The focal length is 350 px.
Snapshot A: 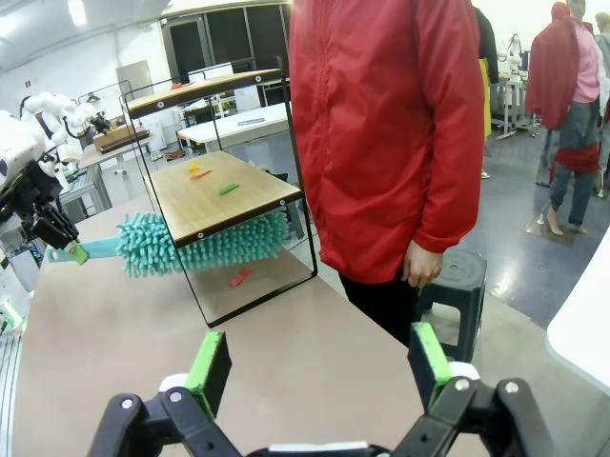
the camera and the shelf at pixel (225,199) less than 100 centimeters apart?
Yes.
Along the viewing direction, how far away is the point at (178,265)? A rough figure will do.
Maybe 52 centimeters.
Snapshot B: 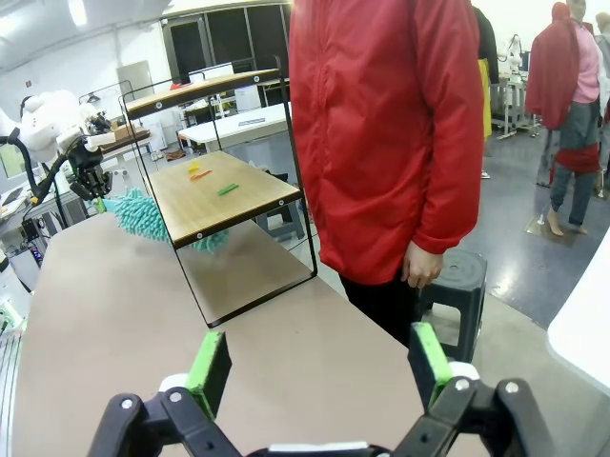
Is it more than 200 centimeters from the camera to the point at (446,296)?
No.
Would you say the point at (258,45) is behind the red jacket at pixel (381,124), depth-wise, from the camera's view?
Yes.
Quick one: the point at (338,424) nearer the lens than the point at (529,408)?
No.
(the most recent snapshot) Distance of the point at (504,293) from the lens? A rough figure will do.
I'd say 149 centimeters.
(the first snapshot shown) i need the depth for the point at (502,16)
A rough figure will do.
It's roughly 357 centimeters from the lens.
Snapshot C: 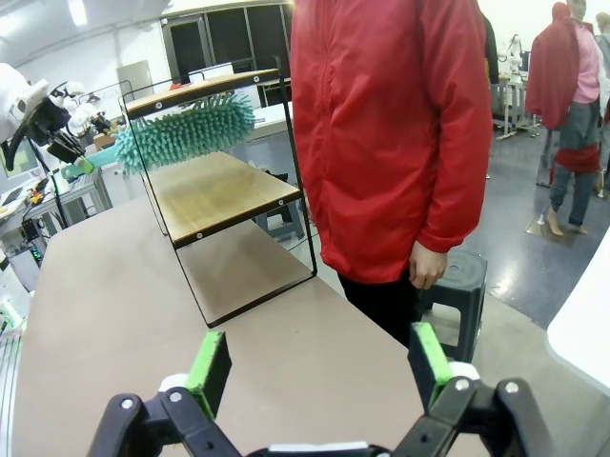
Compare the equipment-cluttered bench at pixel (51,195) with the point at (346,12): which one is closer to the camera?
The point at (346,12) is the nearer one.
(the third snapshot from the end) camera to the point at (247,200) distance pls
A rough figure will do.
The point at (247,200) sits about 51 centimeters away.
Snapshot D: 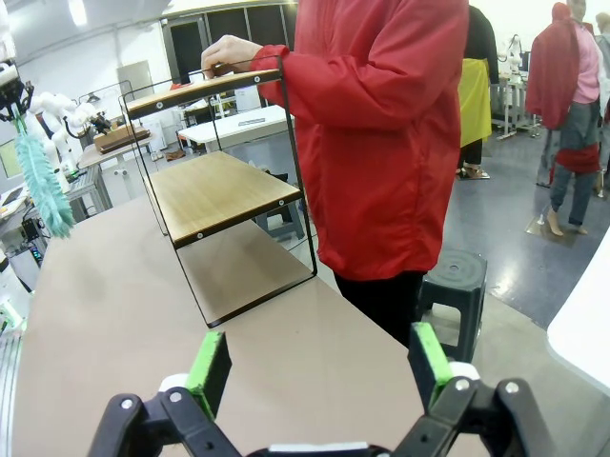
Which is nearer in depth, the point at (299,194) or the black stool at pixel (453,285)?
The point at (299,194) is nearer.
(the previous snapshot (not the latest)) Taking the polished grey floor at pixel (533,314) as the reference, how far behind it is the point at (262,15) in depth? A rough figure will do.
Depth difference is 541 centimeters.
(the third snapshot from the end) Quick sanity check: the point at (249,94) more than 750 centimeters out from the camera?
No.
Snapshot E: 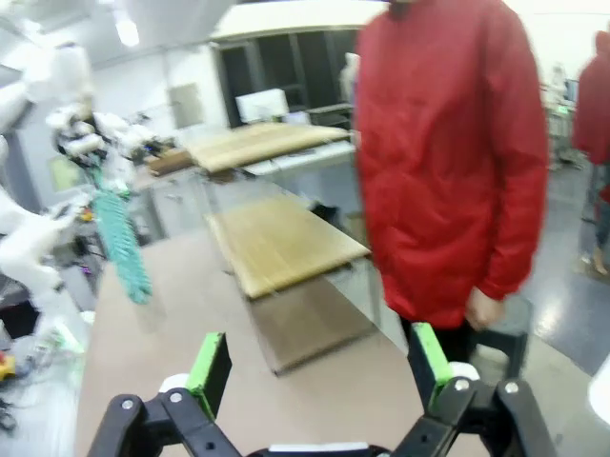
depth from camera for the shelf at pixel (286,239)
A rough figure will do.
The camera is 62 centimeters from the shelf at pixel (286,239).
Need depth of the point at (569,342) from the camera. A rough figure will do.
Roughly 126 centimeters from the viewpoint.
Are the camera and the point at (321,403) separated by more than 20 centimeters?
Yes.
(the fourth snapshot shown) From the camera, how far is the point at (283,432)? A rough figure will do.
Approximately 35 centimeters.
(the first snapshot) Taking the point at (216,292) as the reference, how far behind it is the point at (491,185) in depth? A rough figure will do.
The point at (491,185) sits 193 centimeters further back.
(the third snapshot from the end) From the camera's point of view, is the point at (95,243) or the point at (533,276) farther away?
The point at (533,276) is more distant.
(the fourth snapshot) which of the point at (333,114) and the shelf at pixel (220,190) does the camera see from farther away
The shelf at pixel (220,190) is more distant.
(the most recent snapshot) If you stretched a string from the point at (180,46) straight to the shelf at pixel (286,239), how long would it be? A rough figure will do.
Roughly 638 centimeters in a straight line.
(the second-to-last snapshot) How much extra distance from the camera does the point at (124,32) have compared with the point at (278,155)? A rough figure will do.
Depth difference is 70 centimeters.
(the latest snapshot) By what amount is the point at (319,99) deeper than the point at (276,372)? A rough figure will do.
Roughly 700 centimeters farther from the camera.
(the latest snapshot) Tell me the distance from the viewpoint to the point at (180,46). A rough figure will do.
The point at (180,46) sits about 540 centimeters away.
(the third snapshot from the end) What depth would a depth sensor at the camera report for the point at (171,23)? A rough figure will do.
That's 539 centimeters.
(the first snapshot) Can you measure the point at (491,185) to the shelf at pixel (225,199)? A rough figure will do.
About 261 centimeters apart.
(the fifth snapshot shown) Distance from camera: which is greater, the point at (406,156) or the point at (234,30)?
Farther: the point at (234,30)
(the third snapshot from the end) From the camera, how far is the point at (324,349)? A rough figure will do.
It's roughly 45 centimeters from the lens.
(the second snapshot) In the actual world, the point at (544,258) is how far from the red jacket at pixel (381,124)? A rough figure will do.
Close to 173 centimeters.
